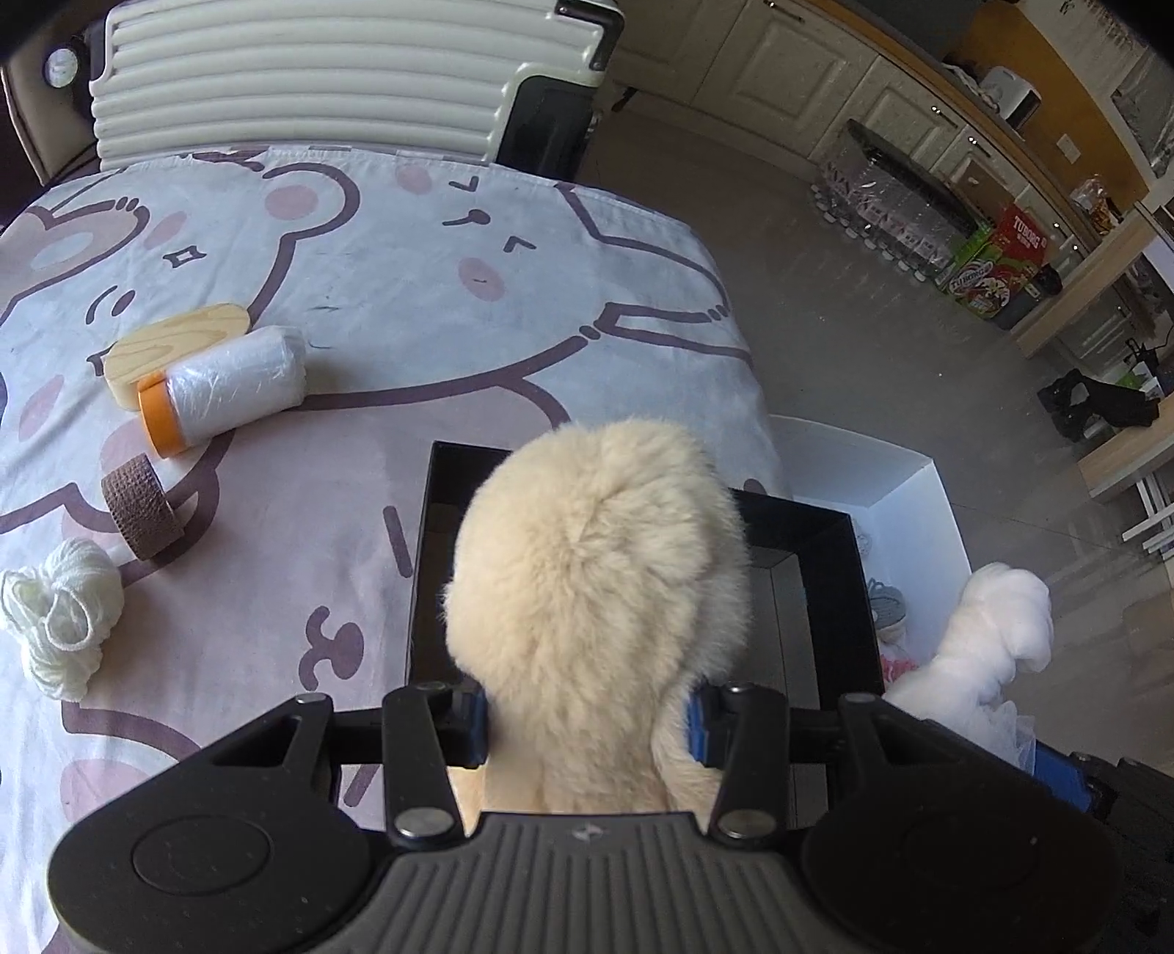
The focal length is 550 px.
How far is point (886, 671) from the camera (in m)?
0.498
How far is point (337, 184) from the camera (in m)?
0.336
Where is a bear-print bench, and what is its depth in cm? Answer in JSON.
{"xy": [441, 294], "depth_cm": 31.8}
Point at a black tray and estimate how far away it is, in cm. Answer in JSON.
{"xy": [434, 558], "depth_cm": 18.7}
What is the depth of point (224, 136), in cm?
30.9
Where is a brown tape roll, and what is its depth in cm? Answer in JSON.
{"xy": [144, 507], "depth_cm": 17.2}
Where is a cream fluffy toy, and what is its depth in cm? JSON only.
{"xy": [599, 588], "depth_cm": 11.2}
